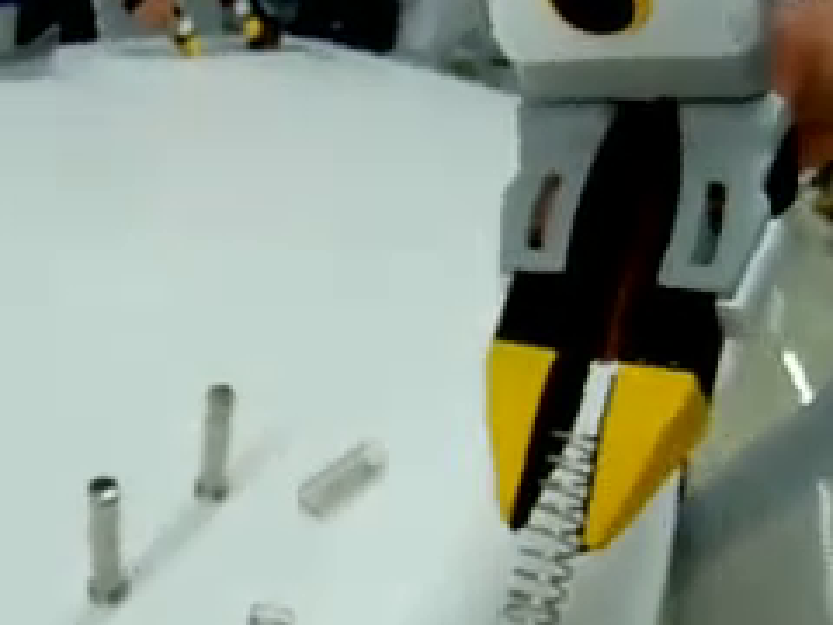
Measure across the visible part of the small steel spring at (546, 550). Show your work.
Physical span ≈ 5.2 cm
Opposite edges: (532, 622), (571, 431)
Span in pixels = √((571 - 532)² + (622 - 431)²) = 195 px
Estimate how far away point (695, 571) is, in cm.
37.6
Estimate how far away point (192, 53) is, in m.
1.311
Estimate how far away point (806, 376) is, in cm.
246.2
